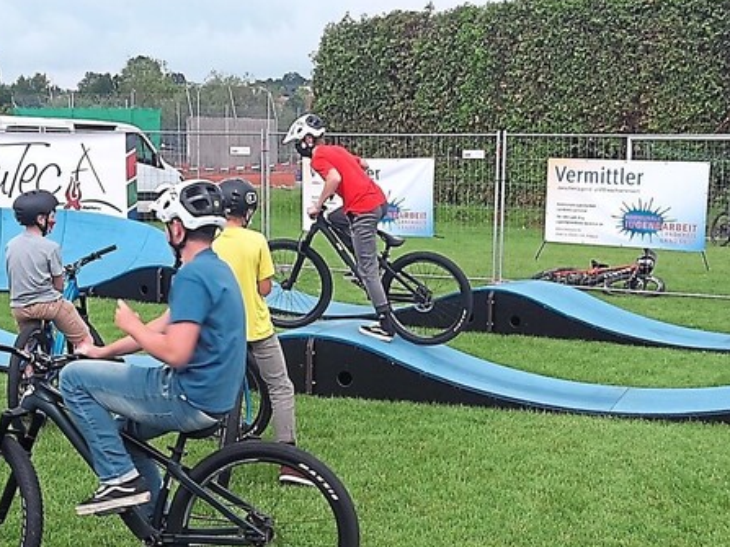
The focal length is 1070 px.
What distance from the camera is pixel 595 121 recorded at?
21.8 metres

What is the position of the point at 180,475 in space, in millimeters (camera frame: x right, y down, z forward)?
(-660, 724, 3813)

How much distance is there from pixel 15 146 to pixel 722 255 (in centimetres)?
1094

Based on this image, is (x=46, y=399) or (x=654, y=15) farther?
(x=654, y=15)

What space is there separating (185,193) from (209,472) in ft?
3.31

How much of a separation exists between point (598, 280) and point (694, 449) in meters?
7.36

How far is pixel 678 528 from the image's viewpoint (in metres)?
4.97

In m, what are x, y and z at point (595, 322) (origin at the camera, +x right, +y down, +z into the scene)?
(2.09, 0.44, 9.75)

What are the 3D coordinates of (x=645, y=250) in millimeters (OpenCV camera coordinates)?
(3469, -283, 13271)

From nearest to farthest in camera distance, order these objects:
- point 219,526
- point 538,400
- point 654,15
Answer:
point 219,526, point 538,400, point 654,15

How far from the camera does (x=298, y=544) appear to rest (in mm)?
3932

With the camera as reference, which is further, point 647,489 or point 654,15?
point 654,15

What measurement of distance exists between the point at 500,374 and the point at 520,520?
111 inches

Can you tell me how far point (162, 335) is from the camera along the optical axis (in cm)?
362

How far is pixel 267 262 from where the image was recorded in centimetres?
526

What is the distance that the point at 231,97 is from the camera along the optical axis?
122 feet

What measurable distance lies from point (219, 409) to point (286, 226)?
14.5 metres

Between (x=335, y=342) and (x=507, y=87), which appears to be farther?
(x=507, y=87)

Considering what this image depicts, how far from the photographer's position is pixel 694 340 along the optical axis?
9553mm

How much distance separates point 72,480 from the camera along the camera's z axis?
5.42 m

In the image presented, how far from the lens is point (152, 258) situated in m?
12.9

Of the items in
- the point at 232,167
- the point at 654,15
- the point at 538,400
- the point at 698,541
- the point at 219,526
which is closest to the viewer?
the point at 219,526

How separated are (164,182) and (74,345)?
15.9 m
